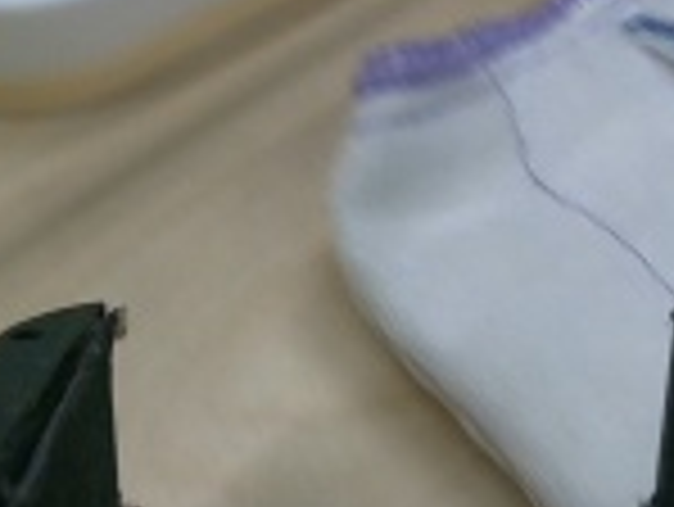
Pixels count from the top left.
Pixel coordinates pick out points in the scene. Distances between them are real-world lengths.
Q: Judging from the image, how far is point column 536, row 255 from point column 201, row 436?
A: Close to 6.2 centimetres.
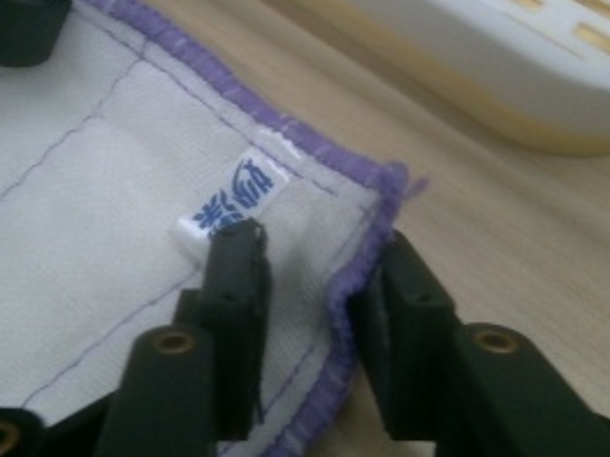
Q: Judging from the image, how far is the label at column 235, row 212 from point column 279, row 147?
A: Close to 1.6 centimetres.
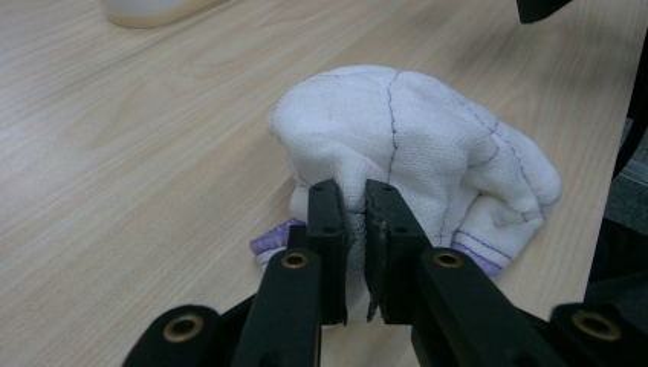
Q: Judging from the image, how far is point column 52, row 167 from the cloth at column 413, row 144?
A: Close to 18.1 centimetres.
